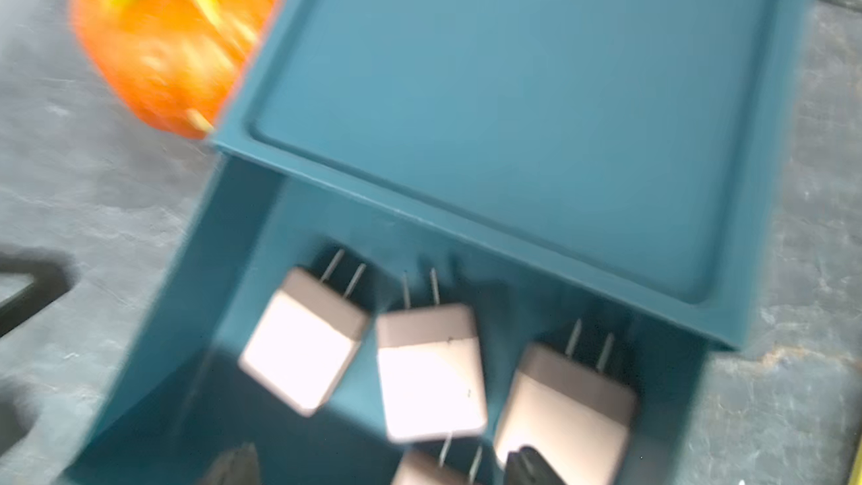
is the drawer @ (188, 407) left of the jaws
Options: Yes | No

Yes

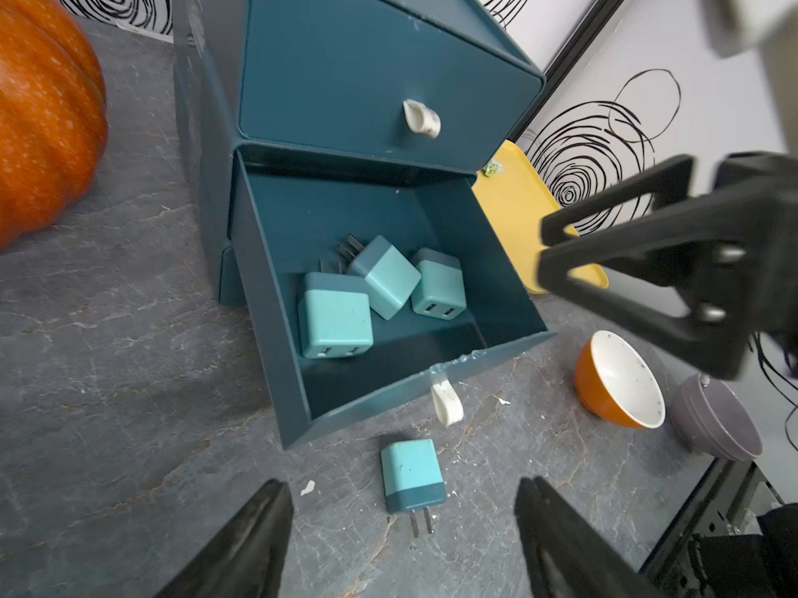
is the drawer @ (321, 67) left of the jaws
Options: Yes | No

Yes

